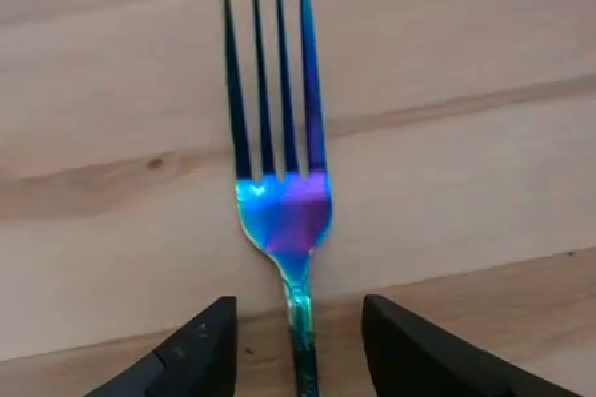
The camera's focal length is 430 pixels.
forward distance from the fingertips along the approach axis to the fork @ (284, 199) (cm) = 1.8
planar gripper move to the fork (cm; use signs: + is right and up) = (-0.3, 2.7)
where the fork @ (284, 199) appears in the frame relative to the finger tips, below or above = above
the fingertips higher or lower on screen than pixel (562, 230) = lower
